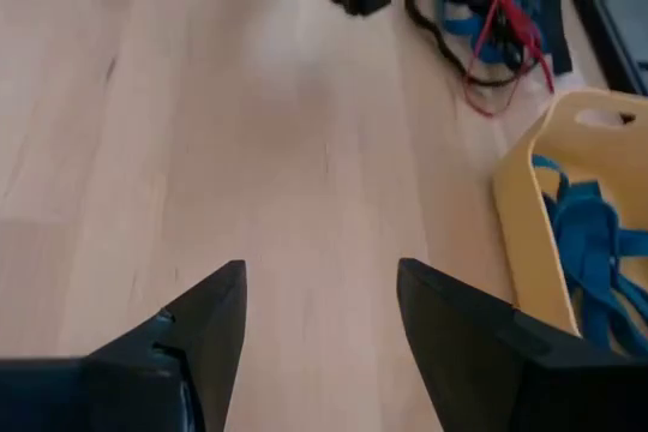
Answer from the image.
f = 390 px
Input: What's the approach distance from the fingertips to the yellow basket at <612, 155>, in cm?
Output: 21.3 cm
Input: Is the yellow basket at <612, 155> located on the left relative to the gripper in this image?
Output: nope
